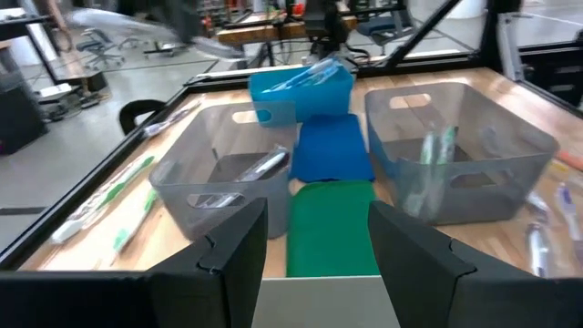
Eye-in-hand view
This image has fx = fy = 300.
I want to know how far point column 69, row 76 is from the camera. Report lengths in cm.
371.3
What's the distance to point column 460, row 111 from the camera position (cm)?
40.9
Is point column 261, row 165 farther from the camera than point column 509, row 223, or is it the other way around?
point column 261, row 165
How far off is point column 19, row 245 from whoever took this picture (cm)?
33.2
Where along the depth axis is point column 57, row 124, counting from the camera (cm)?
321.5
